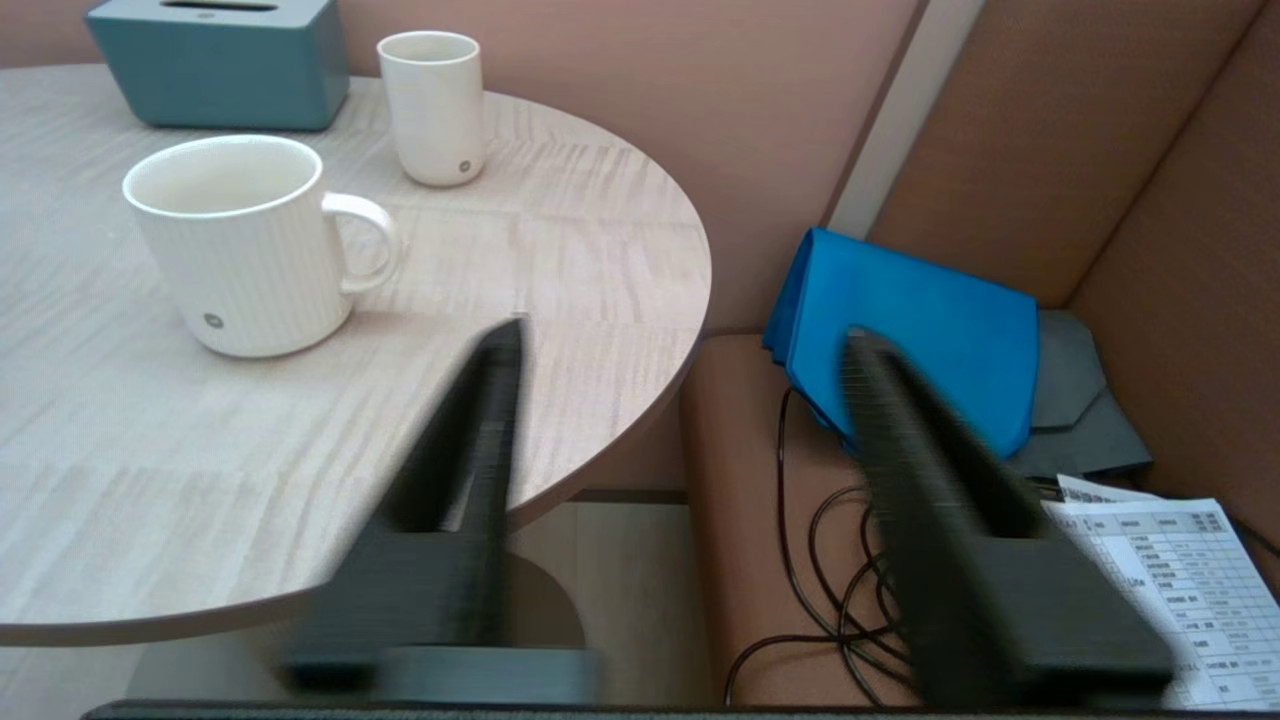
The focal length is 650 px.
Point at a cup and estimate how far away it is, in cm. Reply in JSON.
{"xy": [246, 246], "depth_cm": 31.0}
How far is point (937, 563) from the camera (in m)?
0.076
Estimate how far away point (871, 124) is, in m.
0.723
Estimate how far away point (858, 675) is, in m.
0.540
